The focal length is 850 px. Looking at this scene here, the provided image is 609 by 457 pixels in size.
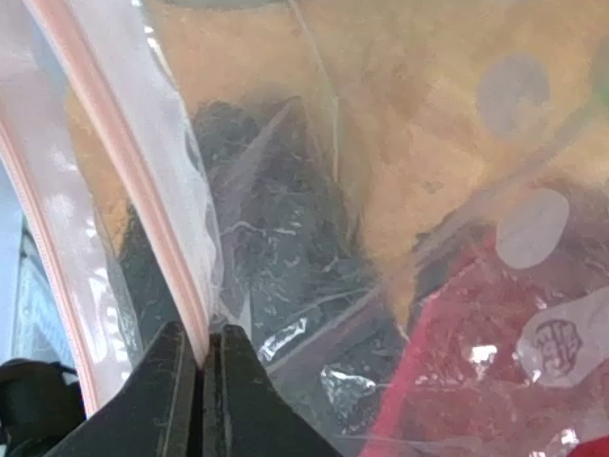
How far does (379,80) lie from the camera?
34.0 centimetres

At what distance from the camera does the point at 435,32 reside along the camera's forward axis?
337mm

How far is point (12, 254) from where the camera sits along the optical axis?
0.949 metres

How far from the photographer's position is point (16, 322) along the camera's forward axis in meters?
0.989

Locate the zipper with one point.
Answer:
[83, 67]

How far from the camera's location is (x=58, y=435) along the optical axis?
2.049 feet

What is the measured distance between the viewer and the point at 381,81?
0.340 m
